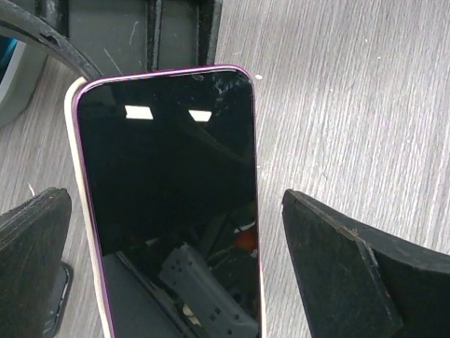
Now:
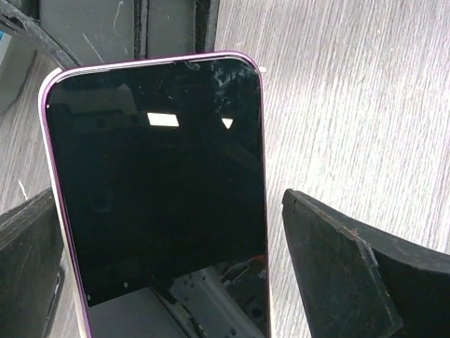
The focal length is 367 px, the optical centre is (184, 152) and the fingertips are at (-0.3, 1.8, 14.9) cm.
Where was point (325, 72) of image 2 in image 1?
[317, 79]
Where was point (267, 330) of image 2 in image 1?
[258, 313]
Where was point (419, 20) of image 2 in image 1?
[404, 30]
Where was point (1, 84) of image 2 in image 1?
[14, 93]
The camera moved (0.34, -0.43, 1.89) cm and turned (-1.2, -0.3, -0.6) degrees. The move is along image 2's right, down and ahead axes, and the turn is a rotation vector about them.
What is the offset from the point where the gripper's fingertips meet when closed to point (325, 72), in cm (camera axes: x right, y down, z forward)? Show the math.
Match in image 1: (317, 79)
Lens distortion: small
Corrected for the turn = (317, 79) rotated by (1.2, 0.3, 0.6) degrees = (321, 72)
Disparity in x = 321 - 325 = -4 px, too small to triangulate
Depth by eye ≈ 29.7 cm
Right of the camera = (x - centre x) * depth / focal length = (325 - 184) * 29.7 / 367 = 11.4 cm
Down from the camera = (y - centre y) * depth / focal length = (72 - 152) * 29.7 / 367 = -6.5 cm
Offset = (right, down, depth) - fingertips = (11.4, -6.5, 29.7) - (-0.3, 1.8, 14.9) = (11.7, -8.3, 14.8) cm
Between the fingers? no
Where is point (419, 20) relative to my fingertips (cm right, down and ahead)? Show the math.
Match in image 1: (404, 30)
Lens distortion: small
Corrected for the turn = (404, 30) rotated by (1.2, 0.3, 0.6) degrees = (410, 23)
Disparity in x = 410 - 419 = -9 px, too small to triangulate
Depth by eye ≈ 28.8 cm
Right of the camera ≈ 18.7 cm
Down from the camera ≈ -10.5 cm
Offset = (right, down, depth) - fingertips = (18.7, -10.5, 28.8) - (-0.3, 1.8, 14.9) = (19.0, -12.3, 13.9) cm
Between the fingers? no
